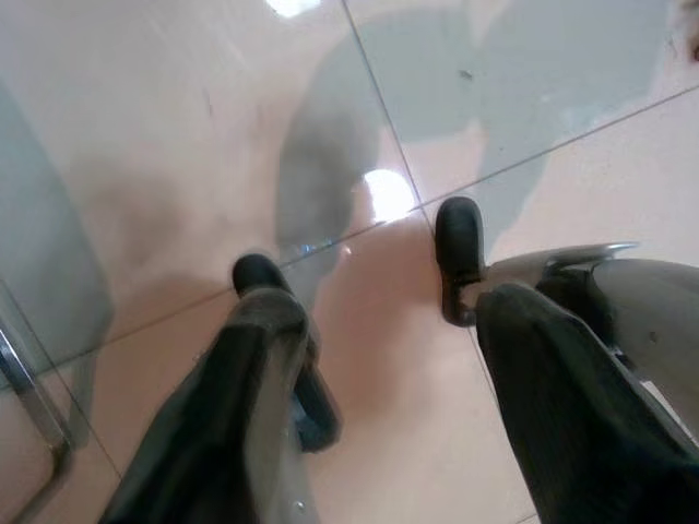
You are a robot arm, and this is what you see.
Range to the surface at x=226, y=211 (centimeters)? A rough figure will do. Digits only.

59

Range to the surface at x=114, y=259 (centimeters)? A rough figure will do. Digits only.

58

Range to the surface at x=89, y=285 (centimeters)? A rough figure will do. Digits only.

58

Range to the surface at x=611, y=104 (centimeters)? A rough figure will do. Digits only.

66

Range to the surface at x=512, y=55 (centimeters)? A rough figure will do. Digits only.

62

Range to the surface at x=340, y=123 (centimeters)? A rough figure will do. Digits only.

60

